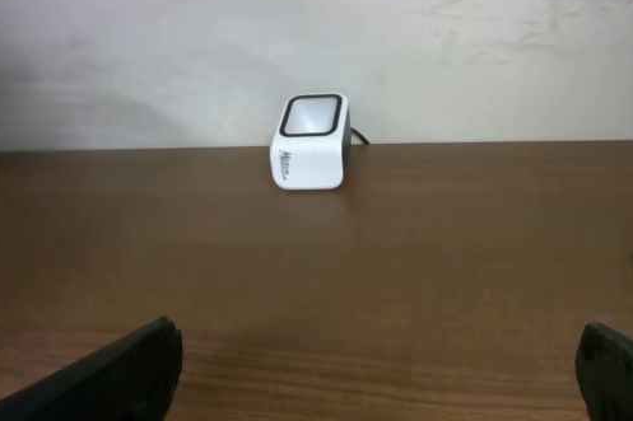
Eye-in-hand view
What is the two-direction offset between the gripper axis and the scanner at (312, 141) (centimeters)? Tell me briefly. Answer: Move 8.1 centimeters to the left and 8.2 centimeters down.
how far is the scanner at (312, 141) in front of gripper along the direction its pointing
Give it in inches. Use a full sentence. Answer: The axial distance from the jaws to the scanner at (312, 141) is 16.0 inches.
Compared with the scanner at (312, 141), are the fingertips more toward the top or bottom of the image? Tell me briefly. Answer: The fingertips are nearer the bottom of the image than the scanner at (312, 141).
